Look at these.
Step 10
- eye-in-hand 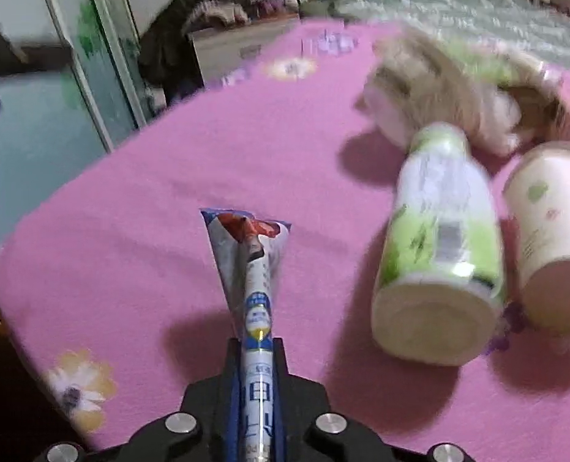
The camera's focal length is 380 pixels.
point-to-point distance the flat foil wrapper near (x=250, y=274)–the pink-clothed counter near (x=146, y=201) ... 17.2 cm
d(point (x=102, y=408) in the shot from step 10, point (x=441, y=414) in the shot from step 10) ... 15.3 cm
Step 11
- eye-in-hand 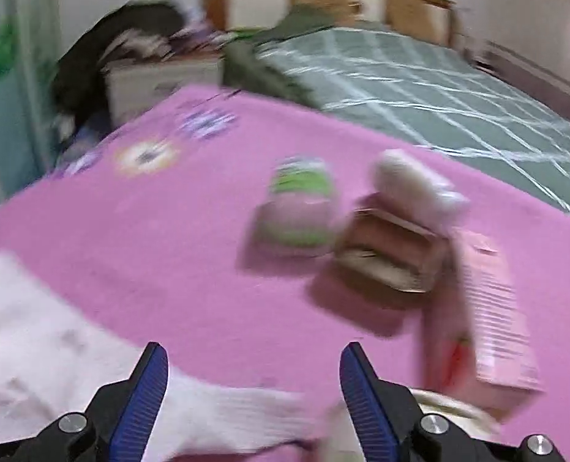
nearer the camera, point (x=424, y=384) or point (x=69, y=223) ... Point (x=424, y=384)
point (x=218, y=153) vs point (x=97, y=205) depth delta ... 7.8 cm
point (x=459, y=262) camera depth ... 21.0 cm
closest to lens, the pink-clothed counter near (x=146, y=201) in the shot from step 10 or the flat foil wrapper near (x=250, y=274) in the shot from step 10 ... The flat foil wrapper
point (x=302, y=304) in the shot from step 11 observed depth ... 23.4 cm
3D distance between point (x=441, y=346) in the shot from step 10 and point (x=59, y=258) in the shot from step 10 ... 24.1 cm
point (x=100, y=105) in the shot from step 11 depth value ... 170.7 cm
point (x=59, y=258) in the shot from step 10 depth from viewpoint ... 23.0 cm
